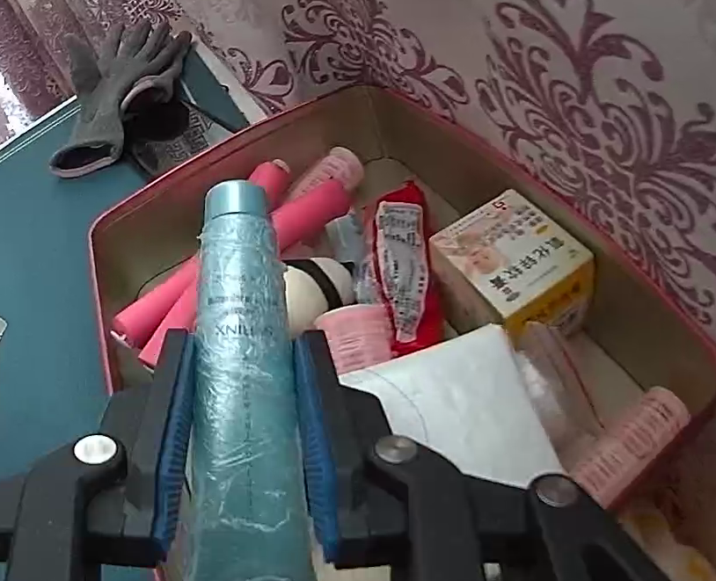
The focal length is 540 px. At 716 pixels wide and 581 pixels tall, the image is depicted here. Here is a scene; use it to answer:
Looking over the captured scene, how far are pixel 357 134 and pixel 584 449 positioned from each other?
0.697 feet

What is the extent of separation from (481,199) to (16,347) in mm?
310

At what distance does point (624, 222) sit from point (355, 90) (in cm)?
17.7

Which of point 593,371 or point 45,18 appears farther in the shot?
point 45,18

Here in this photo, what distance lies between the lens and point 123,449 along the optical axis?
7.7cm

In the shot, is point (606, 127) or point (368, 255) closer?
point (606, 127)

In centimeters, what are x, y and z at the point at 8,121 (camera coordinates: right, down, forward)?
(-45.3, -21.4, 57.2)

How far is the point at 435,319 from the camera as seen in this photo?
8.20 inches

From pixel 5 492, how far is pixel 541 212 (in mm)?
199

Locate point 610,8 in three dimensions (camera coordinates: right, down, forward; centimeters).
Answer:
(5.8, -5.7, 9.7)

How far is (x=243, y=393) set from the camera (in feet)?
0.349

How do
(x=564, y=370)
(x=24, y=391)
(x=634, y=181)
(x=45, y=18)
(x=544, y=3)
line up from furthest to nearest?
(x=45, y=18)
(x=24, y=391)
(x=564, y=370)
(x=634, y=181)
(x=544, y=3)

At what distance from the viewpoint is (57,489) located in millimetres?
65

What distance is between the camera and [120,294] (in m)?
0.268

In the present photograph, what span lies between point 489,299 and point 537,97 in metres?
0.070

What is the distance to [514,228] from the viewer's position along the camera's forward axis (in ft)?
0.675

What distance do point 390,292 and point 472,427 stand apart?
7.9 cm

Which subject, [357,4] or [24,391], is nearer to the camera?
[357,4]

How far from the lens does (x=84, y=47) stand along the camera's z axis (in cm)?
44.0

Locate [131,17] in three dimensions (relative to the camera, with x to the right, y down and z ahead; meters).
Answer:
(-0.277, -0.344, 0.573)

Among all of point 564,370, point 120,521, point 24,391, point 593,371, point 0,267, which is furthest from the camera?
point 0,267

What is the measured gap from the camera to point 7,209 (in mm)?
449

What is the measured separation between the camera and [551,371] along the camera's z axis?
0.554 feet
